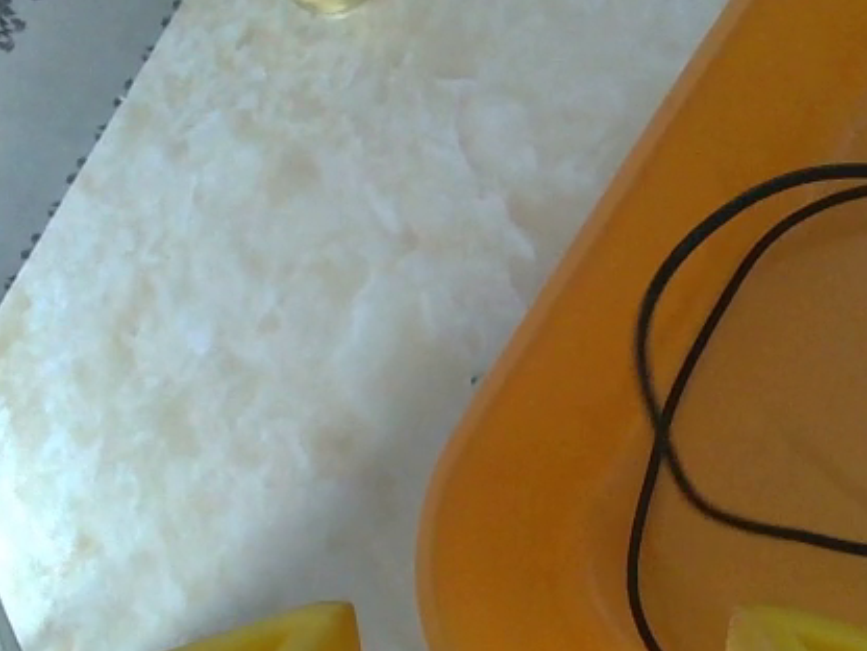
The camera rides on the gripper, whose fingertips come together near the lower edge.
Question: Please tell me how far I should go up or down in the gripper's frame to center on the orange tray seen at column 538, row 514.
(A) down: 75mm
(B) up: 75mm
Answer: A

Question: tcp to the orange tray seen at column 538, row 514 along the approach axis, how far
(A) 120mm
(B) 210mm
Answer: A

